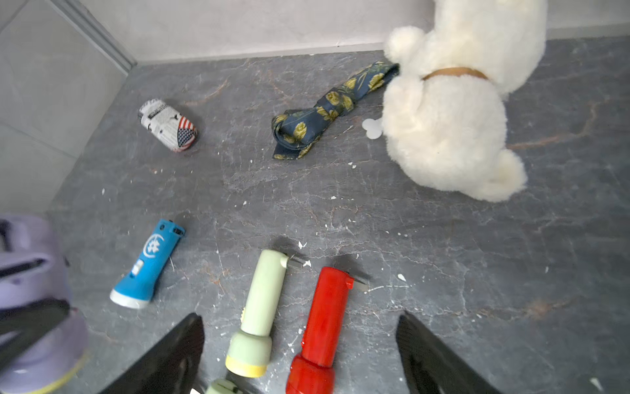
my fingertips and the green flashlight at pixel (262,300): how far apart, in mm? I'd put it at 171 millimeters.
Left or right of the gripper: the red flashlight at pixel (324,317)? Hmm, right.
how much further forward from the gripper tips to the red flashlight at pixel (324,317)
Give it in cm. 8.8 centimeters from the fingertips.
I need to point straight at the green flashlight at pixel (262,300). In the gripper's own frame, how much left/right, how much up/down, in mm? You'd move 48 millimeters to the left and 121 millimeters down.
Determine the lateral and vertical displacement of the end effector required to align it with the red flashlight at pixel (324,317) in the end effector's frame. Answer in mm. The sideways and vertical offset from the gripper's axis to the red flashlight at pixel (324,317) is 20 millimeters to the right and 115 millimeters down.
